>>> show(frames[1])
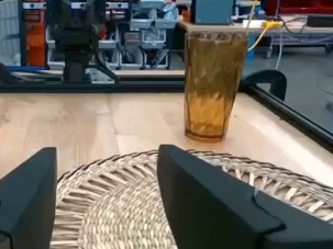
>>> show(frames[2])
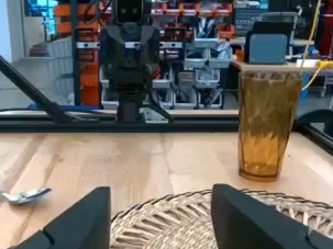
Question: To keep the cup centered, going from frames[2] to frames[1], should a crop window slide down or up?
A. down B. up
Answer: B

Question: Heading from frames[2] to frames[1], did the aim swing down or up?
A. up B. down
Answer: B

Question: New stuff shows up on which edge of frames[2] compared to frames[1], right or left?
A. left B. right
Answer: A

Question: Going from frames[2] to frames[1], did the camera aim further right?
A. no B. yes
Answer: B

